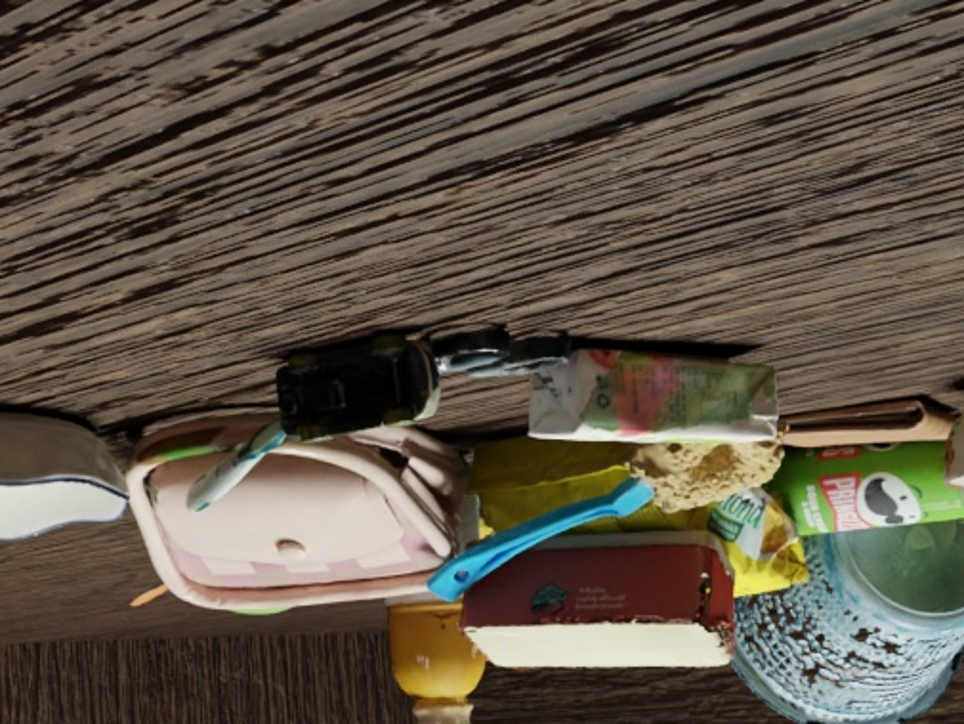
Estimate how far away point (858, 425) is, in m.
1.162
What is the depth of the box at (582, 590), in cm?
112.3
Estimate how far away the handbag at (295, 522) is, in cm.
105.6
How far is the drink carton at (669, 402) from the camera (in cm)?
89.2
